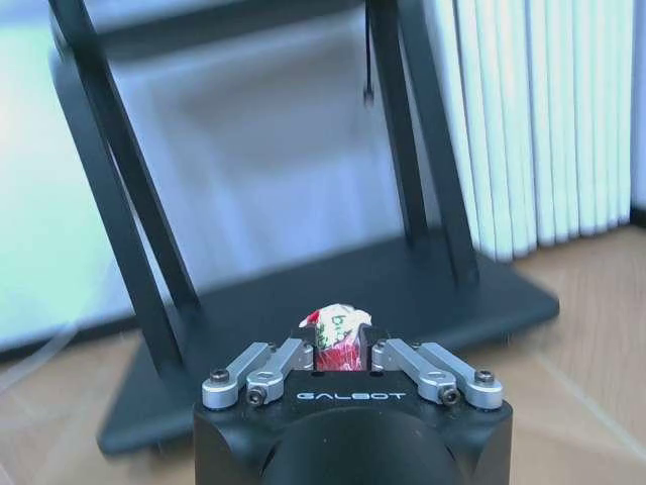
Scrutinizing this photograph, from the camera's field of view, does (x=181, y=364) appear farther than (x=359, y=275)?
No

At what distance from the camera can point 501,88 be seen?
0.749 m

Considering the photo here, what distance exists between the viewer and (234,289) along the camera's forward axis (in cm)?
88.6

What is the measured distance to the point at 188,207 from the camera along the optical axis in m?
0.903

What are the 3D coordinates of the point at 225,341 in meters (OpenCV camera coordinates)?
(-0.162, 0.167, 0.696)

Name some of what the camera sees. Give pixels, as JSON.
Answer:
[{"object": "garbage", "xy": [337, 325]}]

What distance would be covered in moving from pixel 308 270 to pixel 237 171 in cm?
27.4

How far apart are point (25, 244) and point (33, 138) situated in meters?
0.241

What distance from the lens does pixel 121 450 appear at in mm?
528

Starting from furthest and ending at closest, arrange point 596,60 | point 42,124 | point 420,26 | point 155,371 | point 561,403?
1. point 42,124
2. point 596,60
3. point 155,371
4. point 420,26
5. point 561,403

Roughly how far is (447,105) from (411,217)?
0.777ft

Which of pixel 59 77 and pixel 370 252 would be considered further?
pixel 370 252

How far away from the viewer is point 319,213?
947 millimetres

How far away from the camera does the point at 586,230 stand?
0.869 meters

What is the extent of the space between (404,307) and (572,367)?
25.7 centimetres

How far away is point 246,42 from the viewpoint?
79.9 cm

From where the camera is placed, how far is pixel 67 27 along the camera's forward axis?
0.639 meters

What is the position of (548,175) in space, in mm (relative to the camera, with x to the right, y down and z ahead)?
(483, -149, 821)
